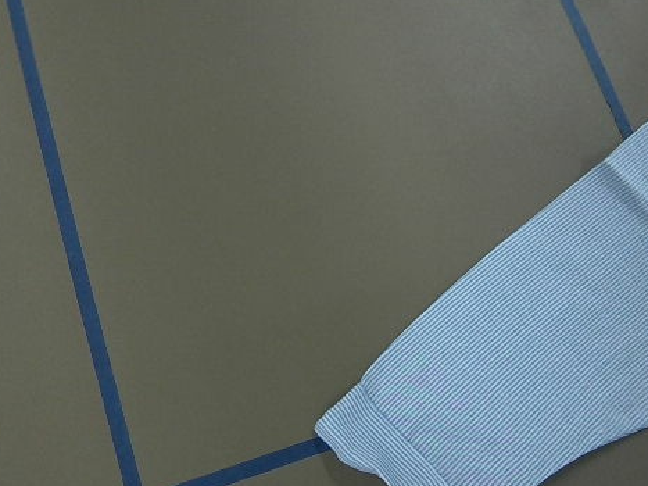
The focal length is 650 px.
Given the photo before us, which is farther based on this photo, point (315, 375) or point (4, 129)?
point (4, 129)

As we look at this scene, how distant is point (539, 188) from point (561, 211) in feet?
0.075

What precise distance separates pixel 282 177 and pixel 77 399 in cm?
19.4

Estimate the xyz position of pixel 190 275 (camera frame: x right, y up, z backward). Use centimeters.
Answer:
(-8.7, -2.1, -42.2)

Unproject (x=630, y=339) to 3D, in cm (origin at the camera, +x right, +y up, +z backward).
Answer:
(20.9, -6.6, -43.4)

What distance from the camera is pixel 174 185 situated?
43.9cm

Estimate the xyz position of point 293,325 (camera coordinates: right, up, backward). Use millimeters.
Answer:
(-20, -54, -418)

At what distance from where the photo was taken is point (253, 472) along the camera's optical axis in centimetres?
39.1

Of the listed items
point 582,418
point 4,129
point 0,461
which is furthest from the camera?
point 4,129

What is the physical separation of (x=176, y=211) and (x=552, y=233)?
25.9 cm

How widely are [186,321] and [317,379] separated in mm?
92

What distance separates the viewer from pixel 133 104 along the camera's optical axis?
452 mm

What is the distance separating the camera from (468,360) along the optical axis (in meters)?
0.420

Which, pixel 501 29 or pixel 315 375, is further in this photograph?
pixel 501 29

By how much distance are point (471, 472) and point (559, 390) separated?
8.2 cm

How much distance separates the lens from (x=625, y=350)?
16.99 inches

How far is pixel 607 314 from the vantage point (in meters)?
0.437

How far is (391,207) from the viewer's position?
446 millimetres

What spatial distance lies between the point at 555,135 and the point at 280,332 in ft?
0.808

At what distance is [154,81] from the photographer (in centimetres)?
45.8

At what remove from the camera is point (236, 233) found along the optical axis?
1.419 ft

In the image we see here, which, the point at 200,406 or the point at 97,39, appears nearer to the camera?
the point at 200,406

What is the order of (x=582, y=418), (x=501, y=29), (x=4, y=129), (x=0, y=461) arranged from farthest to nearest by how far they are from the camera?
(x=501, y=29), (x=4, y=129), (x=582, y=418), (x=0, y=461)
